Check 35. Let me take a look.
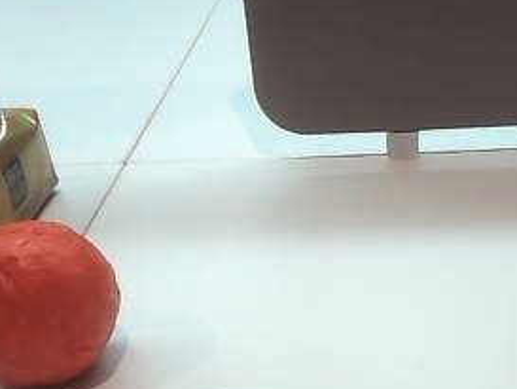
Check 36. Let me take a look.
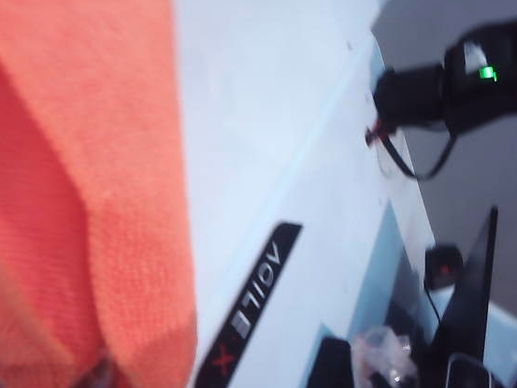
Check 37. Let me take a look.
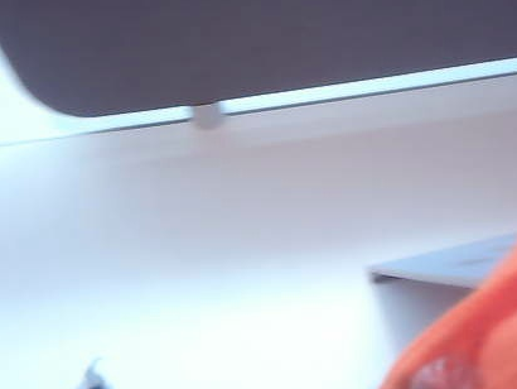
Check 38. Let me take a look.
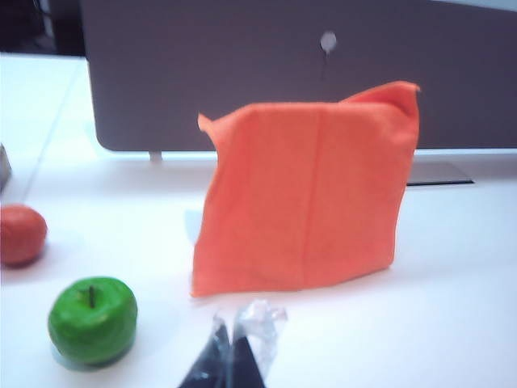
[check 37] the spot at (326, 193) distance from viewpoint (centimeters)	34
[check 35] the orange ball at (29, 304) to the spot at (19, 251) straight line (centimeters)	2
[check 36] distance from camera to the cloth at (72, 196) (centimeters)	12
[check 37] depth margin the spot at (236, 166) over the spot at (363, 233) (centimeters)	5
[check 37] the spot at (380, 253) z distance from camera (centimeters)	30
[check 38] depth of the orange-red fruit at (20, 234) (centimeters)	43
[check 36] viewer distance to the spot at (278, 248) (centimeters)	27
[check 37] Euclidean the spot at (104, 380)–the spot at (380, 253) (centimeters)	15
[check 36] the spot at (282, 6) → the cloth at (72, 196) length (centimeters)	21
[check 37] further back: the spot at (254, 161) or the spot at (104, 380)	spot at (254, 161)
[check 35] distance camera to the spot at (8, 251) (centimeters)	37
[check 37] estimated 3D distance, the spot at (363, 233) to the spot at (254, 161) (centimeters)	9
